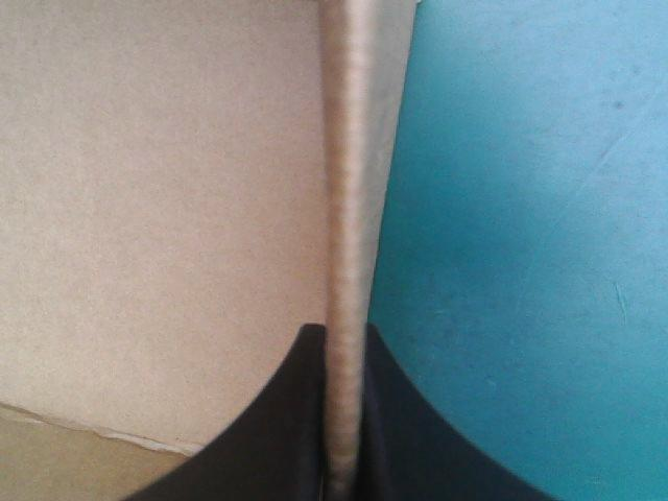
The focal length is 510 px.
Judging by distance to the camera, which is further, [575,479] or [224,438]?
[575,479]

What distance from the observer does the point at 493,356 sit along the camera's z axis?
170 mm

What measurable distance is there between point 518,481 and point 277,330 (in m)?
0.123

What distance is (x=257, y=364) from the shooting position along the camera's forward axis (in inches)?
7.29

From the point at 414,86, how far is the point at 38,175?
0.442ft

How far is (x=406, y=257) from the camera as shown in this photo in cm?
16.6

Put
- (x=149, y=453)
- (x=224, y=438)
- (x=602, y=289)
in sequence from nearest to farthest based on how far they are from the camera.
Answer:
(x=224, y=438) → (x=602, y=289) → (x=149, y=453)

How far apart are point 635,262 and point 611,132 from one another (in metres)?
0.039

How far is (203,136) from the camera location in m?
0.166

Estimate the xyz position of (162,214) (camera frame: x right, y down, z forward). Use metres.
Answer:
(-0.059, -0.004, 0.178)

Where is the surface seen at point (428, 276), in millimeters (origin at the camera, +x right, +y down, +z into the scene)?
(31, 16, 167)

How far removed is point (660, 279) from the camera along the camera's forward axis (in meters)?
0.151

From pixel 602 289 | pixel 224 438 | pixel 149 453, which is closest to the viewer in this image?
pixel 224 438

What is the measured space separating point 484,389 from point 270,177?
0.100m

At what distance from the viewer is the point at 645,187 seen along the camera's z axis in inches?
5.72

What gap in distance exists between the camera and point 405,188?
0.160 meters

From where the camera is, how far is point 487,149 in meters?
0.152

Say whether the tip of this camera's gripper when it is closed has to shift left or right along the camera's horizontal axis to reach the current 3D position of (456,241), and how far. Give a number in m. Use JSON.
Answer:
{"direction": "right", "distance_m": 0.037}

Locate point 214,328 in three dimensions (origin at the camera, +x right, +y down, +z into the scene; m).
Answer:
(-0.042, 0.037, 0.185)

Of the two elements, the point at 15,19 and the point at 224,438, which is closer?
the point at 224,438

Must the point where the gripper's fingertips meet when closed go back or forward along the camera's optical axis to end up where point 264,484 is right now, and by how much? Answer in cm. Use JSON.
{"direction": "back", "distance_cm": 6.1}

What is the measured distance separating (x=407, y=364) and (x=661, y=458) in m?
0.085

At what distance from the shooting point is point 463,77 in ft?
0.486

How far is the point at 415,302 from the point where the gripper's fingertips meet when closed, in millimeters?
55

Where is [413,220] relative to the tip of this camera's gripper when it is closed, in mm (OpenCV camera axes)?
(24, -34, 40)
